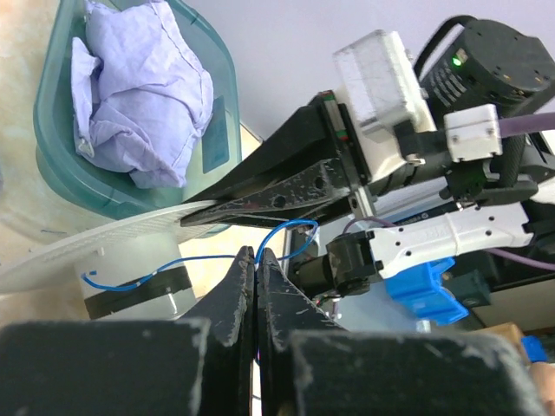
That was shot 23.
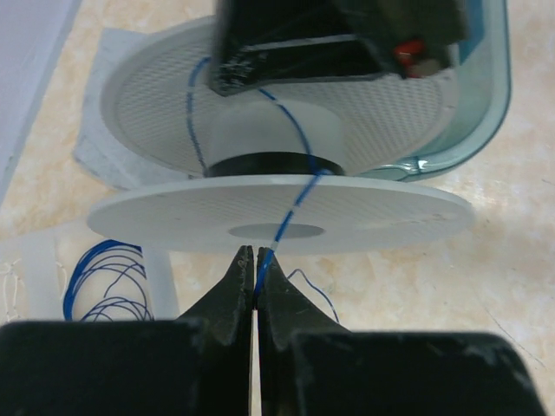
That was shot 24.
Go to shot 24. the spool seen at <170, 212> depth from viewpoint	15.2 cm
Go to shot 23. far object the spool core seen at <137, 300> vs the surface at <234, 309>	the spool core seen at <137, 300>
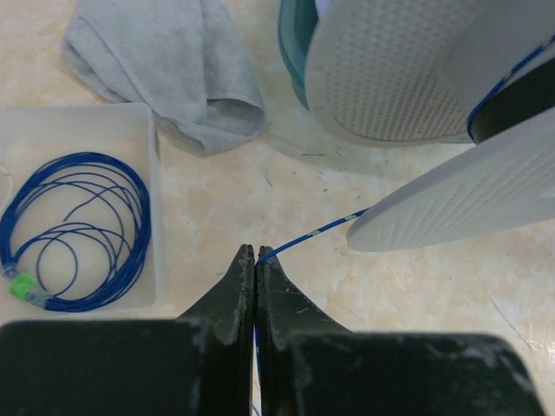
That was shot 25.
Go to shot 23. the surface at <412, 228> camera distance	53.0 cm
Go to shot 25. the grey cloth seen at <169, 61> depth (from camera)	34.7 cm
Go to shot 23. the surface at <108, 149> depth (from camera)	39.2 cm
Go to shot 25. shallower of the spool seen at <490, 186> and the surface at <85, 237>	the spool seen at <490, 186>
